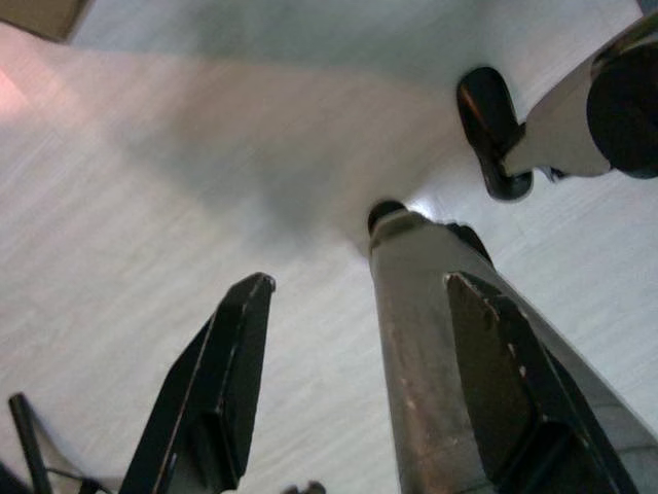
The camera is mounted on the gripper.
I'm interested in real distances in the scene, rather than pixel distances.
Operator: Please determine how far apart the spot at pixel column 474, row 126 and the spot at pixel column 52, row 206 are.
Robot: ~643 millimetres
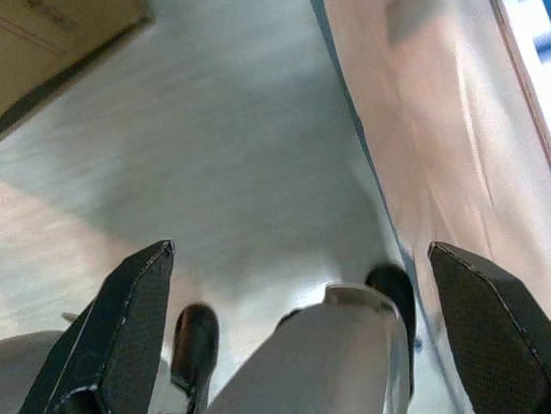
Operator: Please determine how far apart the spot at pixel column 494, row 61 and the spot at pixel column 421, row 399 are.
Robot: ~524 millimetres
